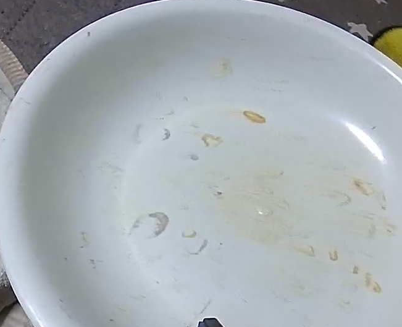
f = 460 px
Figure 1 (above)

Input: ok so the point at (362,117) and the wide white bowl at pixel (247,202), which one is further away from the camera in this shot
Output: the point at (362,117)
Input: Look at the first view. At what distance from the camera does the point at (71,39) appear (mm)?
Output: about 194 mm
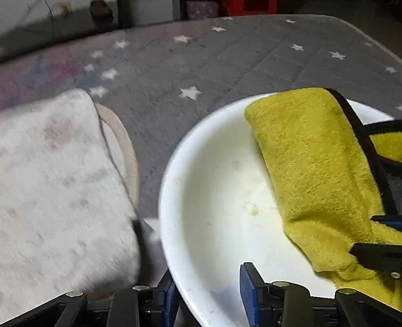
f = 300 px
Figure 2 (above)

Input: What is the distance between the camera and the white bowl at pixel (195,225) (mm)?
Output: about 163 mm
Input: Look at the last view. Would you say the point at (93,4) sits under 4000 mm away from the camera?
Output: yes
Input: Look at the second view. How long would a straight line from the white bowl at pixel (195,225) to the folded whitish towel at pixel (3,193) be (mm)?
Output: about 193 mm
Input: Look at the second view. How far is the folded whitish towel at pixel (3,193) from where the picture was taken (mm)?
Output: about 237 mm
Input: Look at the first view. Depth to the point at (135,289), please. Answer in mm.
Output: about 158 mm
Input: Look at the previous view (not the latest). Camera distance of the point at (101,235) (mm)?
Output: about 166 mm
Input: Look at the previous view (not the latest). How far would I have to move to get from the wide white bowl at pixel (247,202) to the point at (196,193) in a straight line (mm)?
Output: about 22 mm
